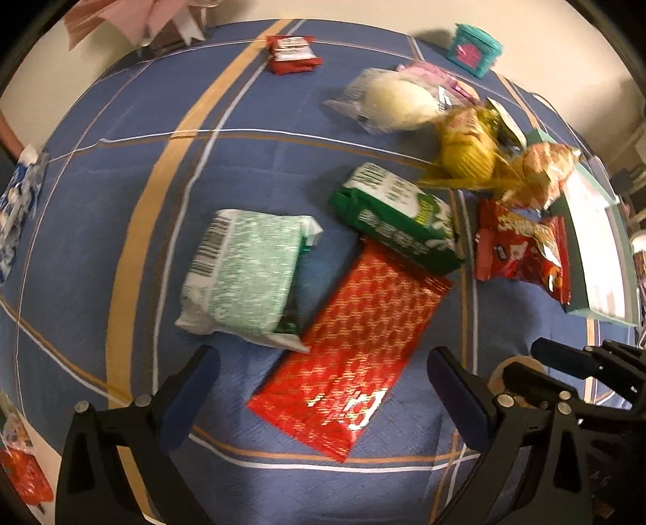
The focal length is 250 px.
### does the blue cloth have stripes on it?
Yes, it's striped.

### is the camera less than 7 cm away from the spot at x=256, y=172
no

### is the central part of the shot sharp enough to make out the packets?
Yes, reasonably sharp there.

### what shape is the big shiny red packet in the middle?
It's a flat, elongated rectangle.

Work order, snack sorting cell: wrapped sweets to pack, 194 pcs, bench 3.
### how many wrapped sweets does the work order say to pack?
The work order says to pack 194 pcs.

